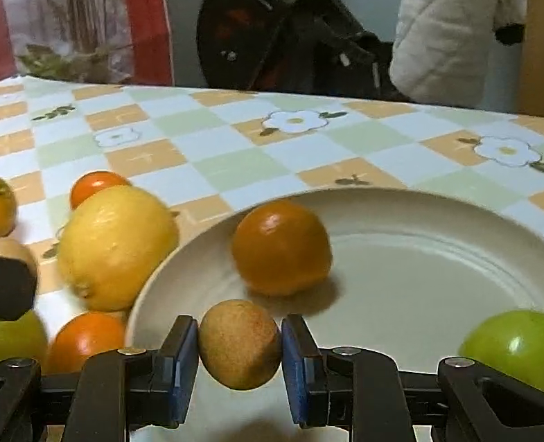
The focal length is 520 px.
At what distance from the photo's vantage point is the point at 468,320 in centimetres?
22.0

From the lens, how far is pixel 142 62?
3.882 feet

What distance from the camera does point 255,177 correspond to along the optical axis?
35.9 centimetres

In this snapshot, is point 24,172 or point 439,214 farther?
point 24,172

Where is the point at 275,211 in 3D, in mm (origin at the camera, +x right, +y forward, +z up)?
(2, 235, 4)

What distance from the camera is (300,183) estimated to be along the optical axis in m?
0.350

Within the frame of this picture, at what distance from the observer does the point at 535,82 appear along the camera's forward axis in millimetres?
572

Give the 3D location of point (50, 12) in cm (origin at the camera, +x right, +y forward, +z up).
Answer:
(-47.4, 97.9, 45.0)

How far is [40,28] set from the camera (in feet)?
3.218

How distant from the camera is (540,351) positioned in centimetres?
14.8

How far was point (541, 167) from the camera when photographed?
0.354 m

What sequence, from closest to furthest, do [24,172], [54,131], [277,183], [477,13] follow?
[277,183] < [24,172] < [54,131] < [477,13]

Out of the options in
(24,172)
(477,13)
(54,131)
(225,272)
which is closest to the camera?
(225,272)

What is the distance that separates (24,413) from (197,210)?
10.09 inches

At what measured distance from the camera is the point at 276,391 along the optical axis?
0.198 metres

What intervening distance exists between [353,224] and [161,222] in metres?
0.104

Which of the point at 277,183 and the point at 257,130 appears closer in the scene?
the point at 277,183

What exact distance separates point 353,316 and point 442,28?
649mm

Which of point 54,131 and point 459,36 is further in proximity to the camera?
point 459,36

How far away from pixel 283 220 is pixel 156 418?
0.146 m

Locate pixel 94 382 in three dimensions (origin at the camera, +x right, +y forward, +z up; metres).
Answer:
(-0.030, 0.083, -0.028)

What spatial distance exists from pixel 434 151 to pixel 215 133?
0.594 feet

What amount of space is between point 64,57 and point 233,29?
50.9 cm
